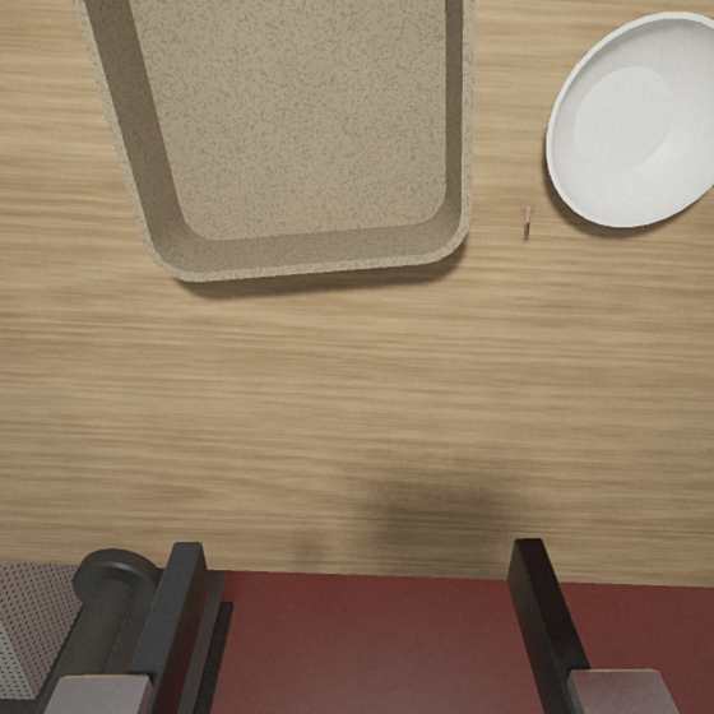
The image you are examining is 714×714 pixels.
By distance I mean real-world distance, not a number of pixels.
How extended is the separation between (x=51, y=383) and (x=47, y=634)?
4.846ft

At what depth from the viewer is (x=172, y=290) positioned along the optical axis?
42.9 cm

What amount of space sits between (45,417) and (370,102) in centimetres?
38.8

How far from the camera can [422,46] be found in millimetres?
344

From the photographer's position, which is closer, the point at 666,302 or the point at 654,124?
the point at 654,124

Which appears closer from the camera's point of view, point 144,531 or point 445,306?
point 445,306

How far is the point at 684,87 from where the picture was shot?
1.150 ft

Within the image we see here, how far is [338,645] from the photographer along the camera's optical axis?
2.232m

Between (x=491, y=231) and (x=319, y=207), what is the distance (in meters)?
0.129

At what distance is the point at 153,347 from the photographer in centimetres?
45.5

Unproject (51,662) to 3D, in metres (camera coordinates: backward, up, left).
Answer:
(-1.595, -0.892, 0.892)

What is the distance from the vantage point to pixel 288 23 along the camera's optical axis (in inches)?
13.29

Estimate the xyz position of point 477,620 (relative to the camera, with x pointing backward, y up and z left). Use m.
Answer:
(-2.147, -1.036, -0.474)

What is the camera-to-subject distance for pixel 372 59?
34.7cm

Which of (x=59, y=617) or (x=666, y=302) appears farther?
(x=59, y=617)

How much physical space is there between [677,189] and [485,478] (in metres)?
0.295

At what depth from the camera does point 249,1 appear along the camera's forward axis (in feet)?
1.089
